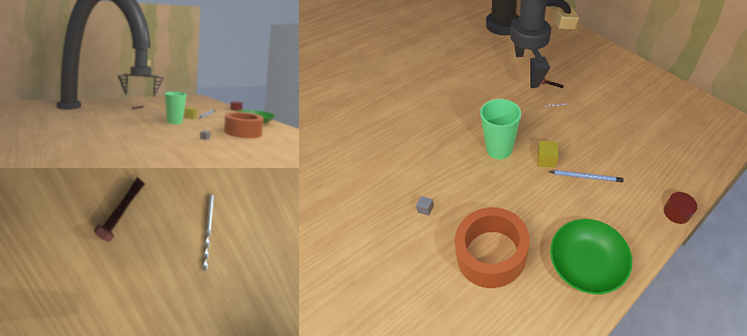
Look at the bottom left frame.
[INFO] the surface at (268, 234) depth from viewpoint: 16 centimetres.
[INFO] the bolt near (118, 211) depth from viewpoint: 15 centimetres.
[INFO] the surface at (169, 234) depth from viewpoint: 16 centimetres.
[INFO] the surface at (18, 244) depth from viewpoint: 16 centimetres.
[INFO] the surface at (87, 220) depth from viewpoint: 16 centimetres.
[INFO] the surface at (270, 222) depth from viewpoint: 15 centimetres.
